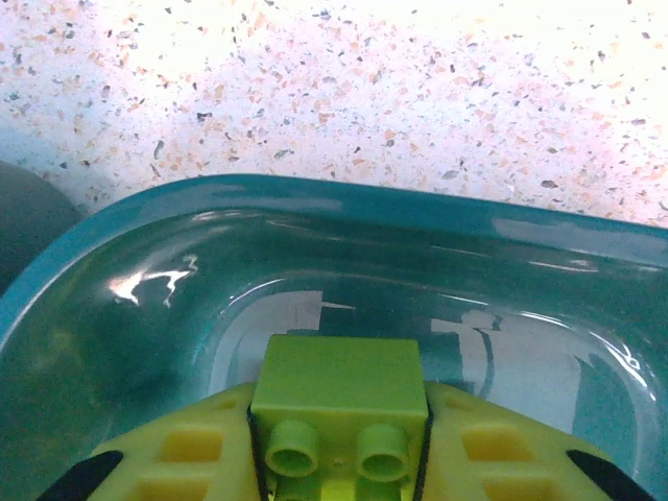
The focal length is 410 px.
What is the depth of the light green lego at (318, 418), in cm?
7.4
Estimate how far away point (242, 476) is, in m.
0.056
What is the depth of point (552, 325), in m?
0.113
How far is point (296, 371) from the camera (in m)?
0.081
